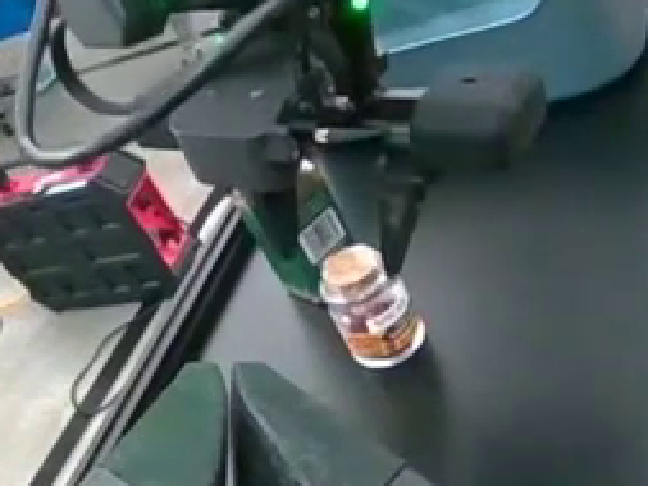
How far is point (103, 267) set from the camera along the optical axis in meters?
2.210

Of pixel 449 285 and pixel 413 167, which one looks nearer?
pixel 413 167

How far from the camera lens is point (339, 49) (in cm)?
35.7

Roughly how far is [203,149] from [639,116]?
312mm

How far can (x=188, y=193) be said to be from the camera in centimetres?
264.2

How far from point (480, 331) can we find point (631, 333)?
2.78 inches

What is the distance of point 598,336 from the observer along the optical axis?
0.425 m

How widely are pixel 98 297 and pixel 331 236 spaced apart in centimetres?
193.1

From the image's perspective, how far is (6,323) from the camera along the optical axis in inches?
98.95

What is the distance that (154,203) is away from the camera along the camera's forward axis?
7.028ft

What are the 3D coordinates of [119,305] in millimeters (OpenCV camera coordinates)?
(-587, 180, 2316)

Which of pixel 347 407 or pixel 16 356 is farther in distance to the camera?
pixel 16 356

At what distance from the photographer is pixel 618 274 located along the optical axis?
17.68 inches

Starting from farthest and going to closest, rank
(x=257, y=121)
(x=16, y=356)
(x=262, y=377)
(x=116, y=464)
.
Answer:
(x=16, y=356)
(x=257, y=121)
(x=262, y=377)
(x=116, y=464)

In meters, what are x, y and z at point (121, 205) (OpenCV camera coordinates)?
(-0.505, -0.093, 2.019)

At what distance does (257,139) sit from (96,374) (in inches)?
76.49

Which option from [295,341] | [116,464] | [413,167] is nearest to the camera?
[116,464]

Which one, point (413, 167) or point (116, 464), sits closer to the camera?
point (116, 464)

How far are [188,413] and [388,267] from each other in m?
0.342

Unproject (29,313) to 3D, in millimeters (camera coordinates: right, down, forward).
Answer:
(-924, 222, 2492)

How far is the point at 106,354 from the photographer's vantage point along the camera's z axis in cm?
217.3

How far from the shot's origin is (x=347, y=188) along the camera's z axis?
0.491 meters
